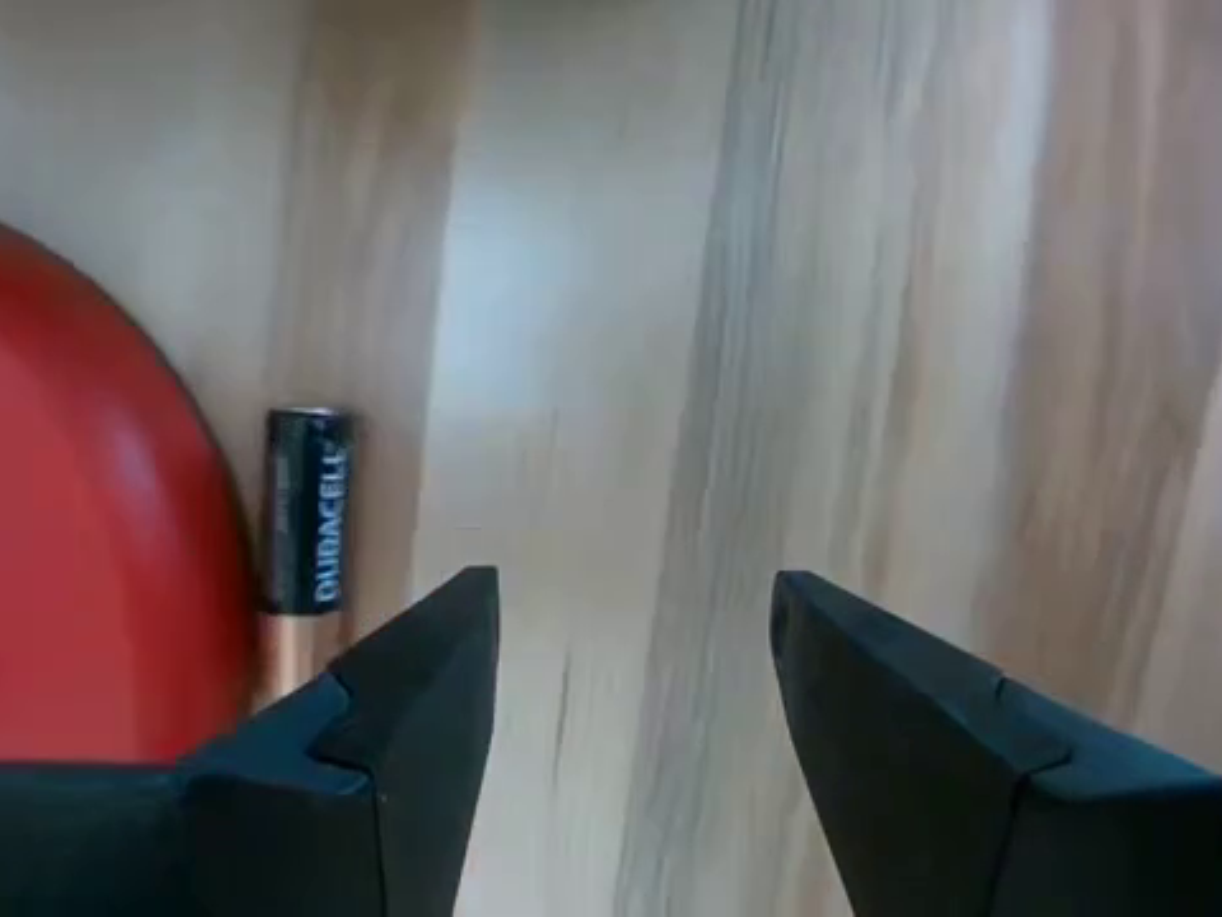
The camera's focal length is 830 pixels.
[INFO] the battery at pixel <311, 431>_width: 0.014 meters.
[INFO] the battery at pixel <311, 431> overall length: 0.037 meters.
